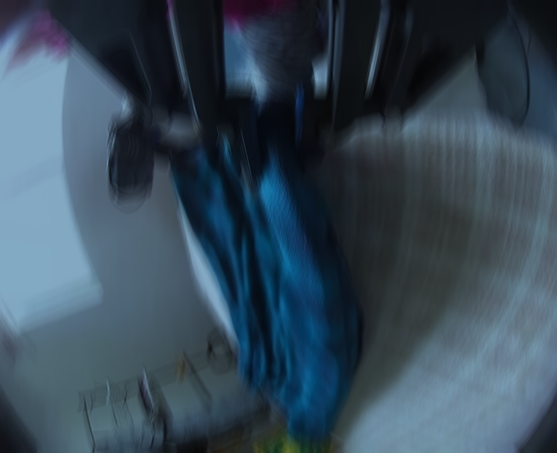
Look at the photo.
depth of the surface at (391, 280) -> about 143 millimetres
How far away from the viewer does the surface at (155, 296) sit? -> about 1229 millimetres
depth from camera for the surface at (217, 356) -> about 1297 millimetres
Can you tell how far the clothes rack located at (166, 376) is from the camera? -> about 1048 millimetres
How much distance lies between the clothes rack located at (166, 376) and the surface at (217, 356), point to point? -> about 414 millimetres
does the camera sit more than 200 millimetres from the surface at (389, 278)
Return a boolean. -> false
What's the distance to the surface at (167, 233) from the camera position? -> about 1205 millimetres
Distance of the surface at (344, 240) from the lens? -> about 171 millimetres
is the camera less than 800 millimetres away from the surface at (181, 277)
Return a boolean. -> false
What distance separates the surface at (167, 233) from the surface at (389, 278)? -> about 1314 millimetres
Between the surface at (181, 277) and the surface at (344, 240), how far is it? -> about 1391 millimetres
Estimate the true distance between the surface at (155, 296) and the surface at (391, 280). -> about 1471 millimetres
